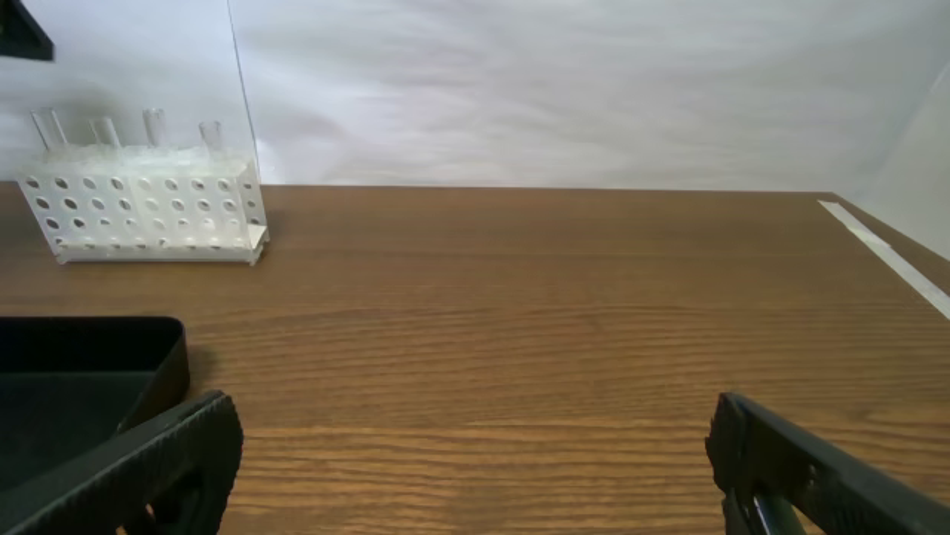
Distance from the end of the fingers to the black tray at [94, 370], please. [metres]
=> 0.343 m
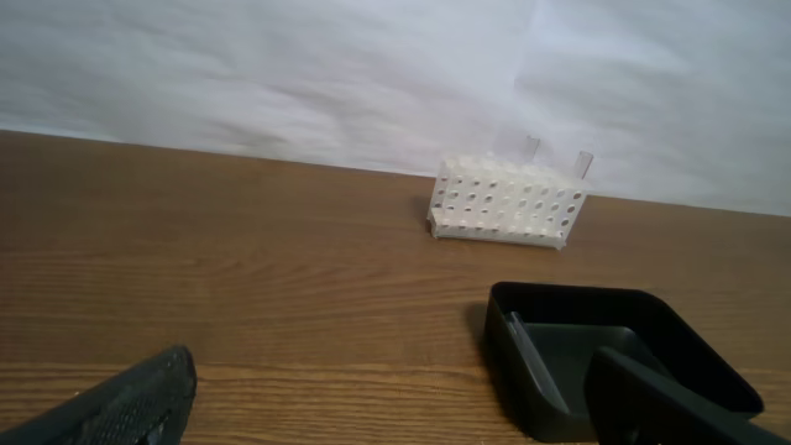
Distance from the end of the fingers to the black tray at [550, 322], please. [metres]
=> 0.334 m
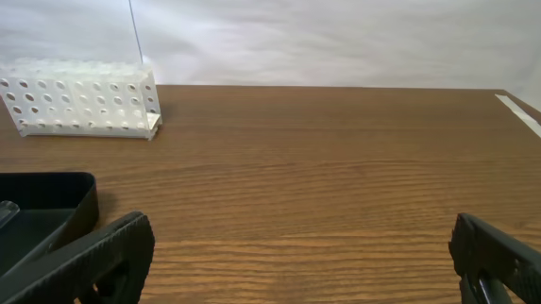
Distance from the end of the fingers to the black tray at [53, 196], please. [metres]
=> 0.328 m
